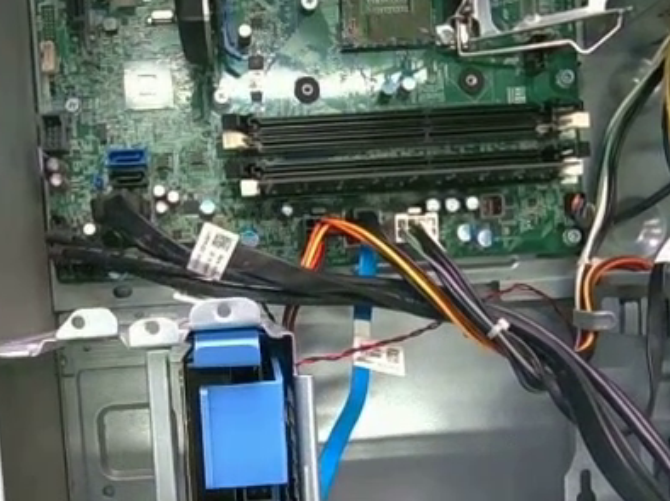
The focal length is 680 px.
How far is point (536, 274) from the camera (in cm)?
31.6
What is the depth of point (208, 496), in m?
0.175
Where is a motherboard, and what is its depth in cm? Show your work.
Location: (255, 75)
Edge pixels: (38, 89), (579, 89)
Span in the image = 579 - 38 = 541 px
True span ~ 24.5 cm
Depth = focal length * true span / span in the image = 680 * 24.5 / 541 = 30.8 cm
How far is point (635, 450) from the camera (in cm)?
23.7
